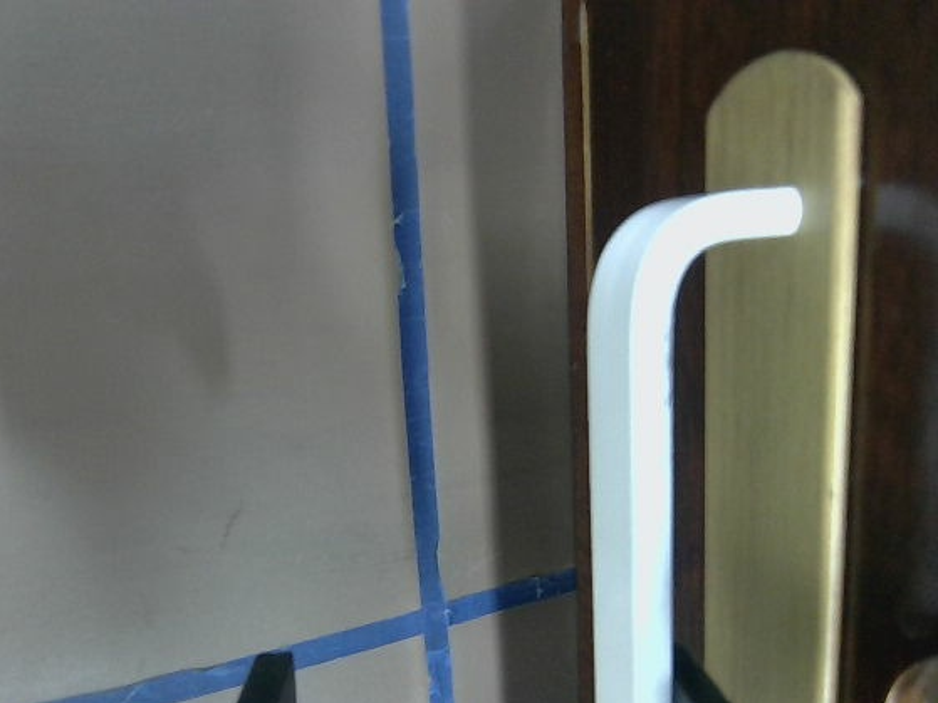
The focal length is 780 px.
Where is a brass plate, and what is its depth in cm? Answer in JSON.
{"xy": [782, 121], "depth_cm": 15.0}
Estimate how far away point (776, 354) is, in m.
0.13
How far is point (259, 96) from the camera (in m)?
0.24
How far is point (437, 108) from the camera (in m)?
0.26
